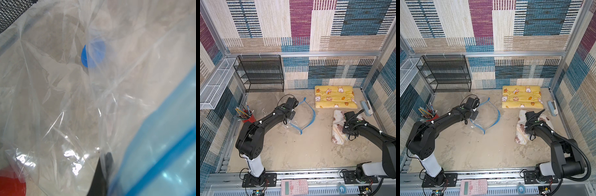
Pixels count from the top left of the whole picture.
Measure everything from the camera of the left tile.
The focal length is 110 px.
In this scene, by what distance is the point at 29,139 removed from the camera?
282 millimetres

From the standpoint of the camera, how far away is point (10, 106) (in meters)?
0.333

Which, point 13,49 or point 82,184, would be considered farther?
point 13,49

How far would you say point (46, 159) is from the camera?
25.2 centimetres

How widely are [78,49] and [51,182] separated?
0.861 feet

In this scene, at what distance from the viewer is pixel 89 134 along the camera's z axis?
0.208 metres

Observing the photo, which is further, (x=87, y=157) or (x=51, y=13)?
(x=51, y=13)

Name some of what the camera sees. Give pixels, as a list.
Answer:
- round blue valve cap (93, 54)

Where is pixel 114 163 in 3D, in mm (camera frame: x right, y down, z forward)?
(13, 45, 80)

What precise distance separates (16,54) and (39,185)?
1.079 feet

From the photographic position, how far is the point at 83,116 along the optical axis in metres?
0.214

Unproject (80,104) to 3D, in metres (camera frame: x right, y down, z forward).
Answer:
(-0.033, 0.011, 0.217)

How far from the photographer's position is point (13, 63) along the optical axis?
34.7 centimetres

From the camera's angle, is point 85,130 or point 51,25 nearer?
point 85,130

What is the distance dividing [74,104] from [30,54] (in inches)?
7.88

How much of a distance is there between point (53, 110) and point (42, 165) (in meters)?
0.116

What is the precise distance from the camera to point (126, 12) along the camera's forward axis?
0.563 feet

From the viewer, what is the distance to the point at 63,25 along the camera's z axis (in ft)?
0.830
